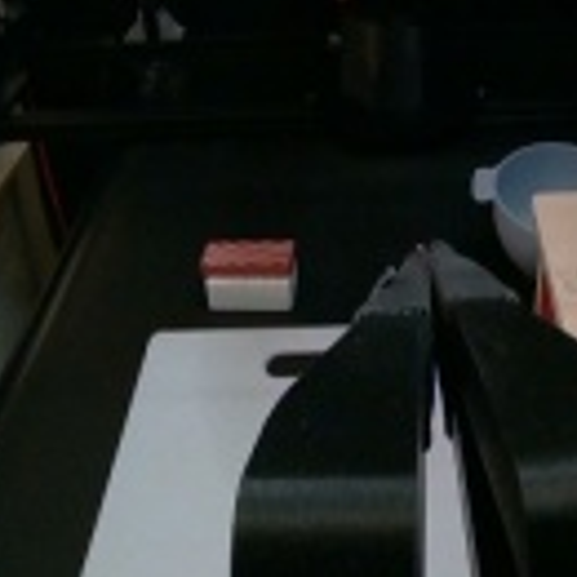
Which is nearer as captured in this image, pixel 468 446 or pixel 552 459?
pixel 552 459

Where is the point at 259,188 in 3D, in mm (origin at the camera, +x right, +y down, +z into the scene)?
(-29, -79, 739)

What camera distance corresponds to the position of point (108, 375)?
0.579 meters

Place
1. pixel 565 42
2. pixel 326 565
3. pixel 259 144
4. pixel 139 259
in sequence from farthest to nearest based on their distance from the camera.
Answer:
pixel 565 42
pixel 259 144
pixel 139 259
pixel 326 565

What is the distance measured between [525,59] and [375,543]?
92.1 centimetres

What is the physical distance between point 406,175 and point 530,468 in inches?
26.36

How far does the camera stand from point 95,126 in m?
0.829

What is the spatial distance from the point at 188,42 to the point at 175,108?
14.5cm

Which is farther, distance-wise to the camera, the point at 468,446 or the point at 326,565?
the point at 468,446

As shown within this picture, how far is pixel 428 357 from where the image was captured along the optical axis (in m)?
0.102

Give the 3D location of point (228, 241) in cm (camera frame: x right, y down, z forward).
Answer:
(-5.1, -3.2, 62.6)

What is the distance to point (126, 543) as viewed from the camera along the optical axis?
473 mm

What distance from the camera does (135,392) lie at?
56.0 cm

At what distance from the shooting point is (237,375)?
1.839 feet

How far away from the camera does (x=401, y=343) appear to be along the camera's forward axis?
10.1 centimetres

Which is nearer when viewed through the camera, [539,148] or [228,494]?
[228,494]

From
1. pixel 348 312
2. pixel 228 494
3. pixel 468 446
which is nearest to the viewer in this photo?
pixel 468 446

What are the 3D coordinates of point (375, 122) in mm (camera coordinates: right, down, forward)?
(93, -134, 735)

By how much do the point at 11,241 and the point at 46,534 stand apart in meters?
0.659

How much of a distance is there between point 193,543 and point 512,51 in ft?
2.232

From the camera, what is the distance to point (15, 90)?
2.835 feet

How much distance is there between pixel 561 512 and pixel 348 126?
71.2 centimetres

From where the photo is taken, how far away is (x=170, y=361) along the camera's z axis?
1.899ft
